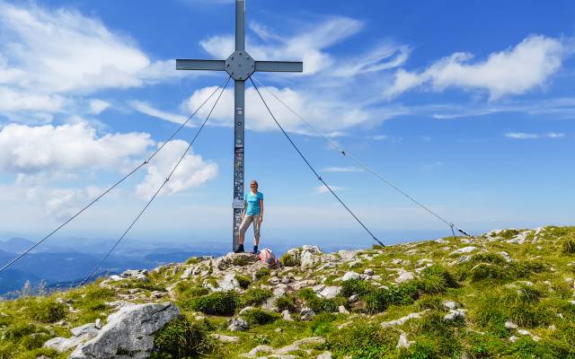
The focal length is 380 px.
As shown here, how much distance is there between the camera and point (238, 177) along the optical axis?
65.4 ft

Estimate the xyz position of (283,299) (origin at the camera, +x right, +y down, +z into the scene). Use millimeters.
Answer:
(-133, 3949, 12523)

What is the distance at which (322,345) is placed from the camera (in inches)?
339

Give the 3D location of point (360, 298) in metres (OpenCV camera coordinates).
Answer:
(2.32, 3.78, 12.06)

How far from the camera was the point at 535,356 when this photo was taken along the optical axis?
7.60m

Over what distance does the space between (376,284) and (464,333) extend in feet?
13.3

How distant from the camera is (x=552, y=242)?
17.2 meters

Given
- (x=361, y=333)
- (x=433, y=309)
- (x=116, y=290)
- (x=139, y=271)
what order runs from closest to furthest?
1. (x=361, y=333)
2. (x=433, y=309)
3. (x=116, y=290)
4. (x=139, y=271)

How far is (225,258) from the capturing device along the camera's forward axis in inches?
714

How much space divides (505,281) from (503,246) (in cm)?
666

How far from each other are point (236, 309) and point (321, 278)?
3.87 metres

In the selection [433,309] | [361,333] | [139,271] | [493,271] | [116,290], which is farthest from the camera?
[139,271]

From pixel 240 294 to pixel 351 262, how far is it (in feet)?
18.5

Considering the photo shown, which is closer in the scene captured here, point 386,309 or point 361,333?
point 361,333

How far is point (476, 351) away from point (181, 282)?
1152 centimetres

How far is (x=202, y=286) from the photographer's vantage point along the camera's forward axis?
1503 centimetres

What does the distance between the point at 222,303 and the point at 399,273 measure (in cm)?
643

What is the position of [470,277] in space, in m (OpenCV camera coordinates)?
(5.90, 3.17, 12.27)

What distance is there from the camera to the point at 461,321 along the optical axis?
934 centimetres

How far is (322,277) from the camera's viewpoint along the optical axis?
1495 centimetres

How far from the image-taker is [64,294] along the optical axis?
1351 centimetres

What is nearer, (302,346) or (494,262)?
(302,346)

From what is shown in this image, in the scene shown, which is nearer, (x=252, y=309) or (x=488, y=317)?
(x=488, y=317)
